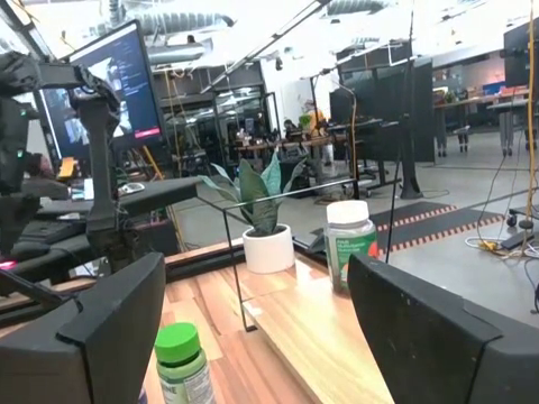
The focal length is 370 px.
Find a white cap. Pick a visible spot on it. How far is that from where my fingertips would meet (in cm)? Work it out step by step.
Where the fingertips would meet: at (262, 266), depth ≈ 10.9 cm
White cap: at (347, 212), depth ≈ 44.7 cm
Ahead = object depth − fingertip depth = 44.7 − 10.9 = 33.8 cm
Right of the fingertips ≈ 13.7 cm
Down from the fingertips ≈ -0.9 cm
Total distance = √(ahead² + right² + down²) = √(33.8² + 13.7² + (-0.9)²) = 36.5 cm
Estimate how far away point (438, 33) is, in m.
4.42
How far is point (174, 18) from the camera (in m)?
4.21
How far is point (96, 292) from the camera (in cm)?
7.7
